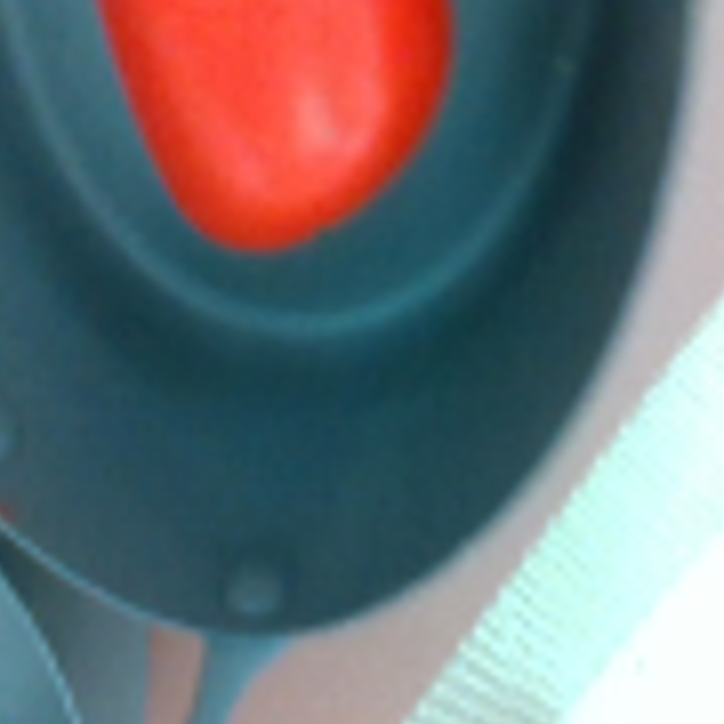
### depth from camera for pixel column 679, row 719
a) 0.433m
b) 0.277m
b) 0.277m

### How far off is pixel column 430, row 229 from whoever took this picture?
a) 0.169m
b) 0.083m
a) 0.169m

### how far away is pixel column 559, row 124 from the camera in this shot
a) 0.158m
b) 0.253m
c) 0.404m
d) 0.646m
a) 0.158m

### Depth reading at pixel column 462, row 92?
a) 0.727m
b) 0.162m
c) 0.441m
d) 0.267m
b) 0.162m

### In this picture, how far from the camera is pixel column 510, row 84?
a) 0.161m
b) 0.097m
a) 0.161m

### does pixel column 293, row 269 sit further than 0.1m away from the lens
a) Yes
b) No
a) Yes

